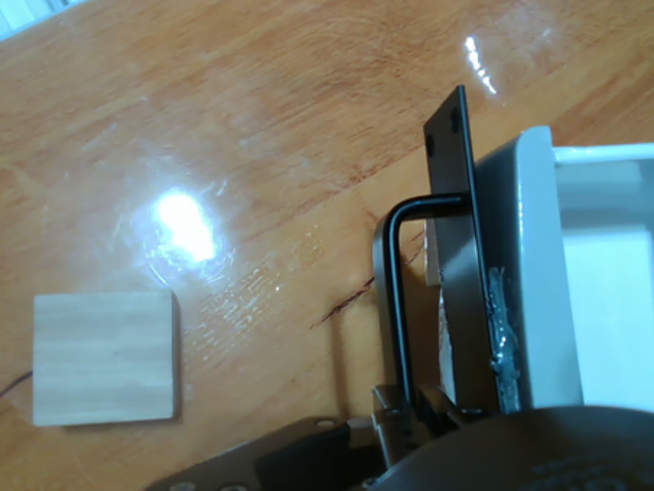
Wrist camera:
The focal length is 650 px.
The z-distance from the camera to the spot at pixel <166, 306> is 29.8 centimeters.
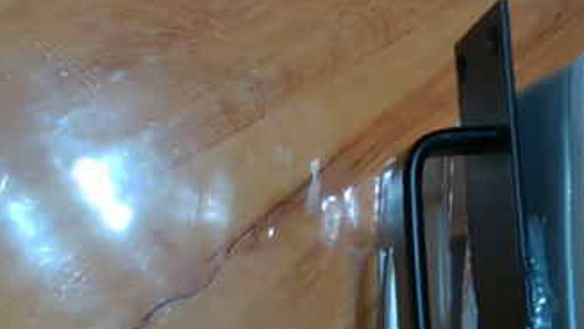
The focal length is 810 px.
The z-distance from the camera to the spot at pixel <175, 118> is 38.2 centimeters.
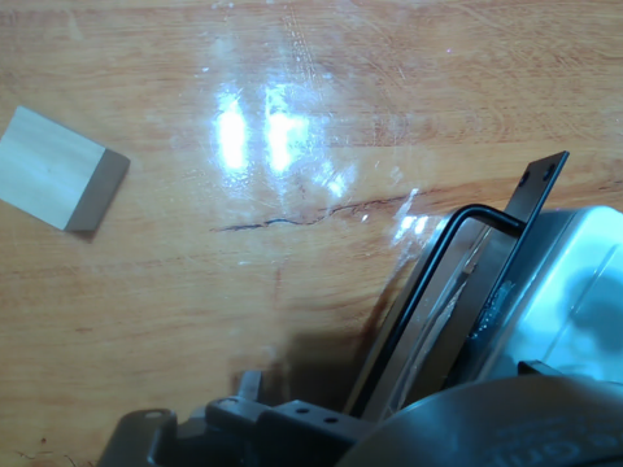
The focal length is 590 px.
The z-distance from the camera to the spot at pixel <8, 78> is 41.5 centimeters.
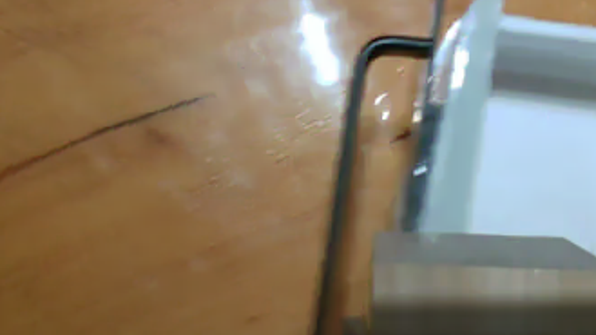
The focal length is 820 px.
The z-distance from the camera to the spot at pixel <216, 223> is 45.4 centimeters.
